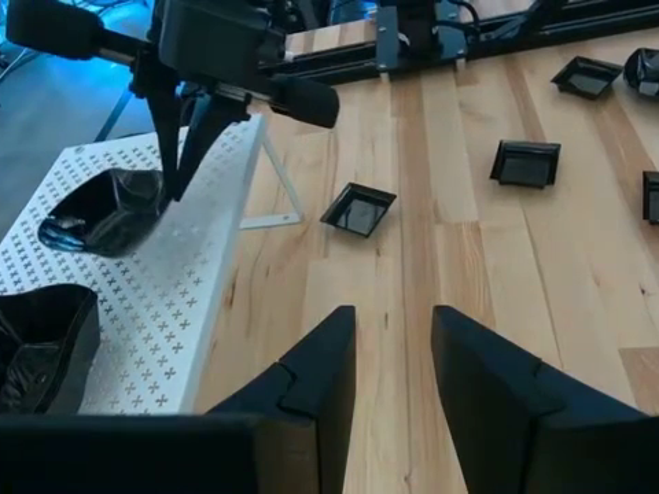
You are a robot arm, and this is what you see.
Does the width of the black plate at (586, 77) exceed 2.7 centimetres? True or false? true
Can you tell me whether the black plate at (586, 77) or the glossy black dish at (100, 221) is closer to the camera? glossy black dish
